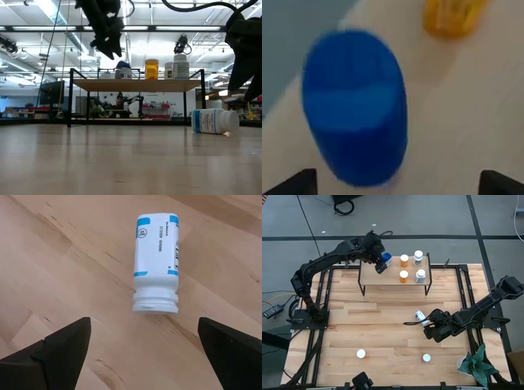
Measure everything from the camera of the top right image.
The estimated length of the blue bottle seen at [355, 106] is 62 millimeters.
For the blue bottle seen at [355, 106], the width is 38 millimeters.
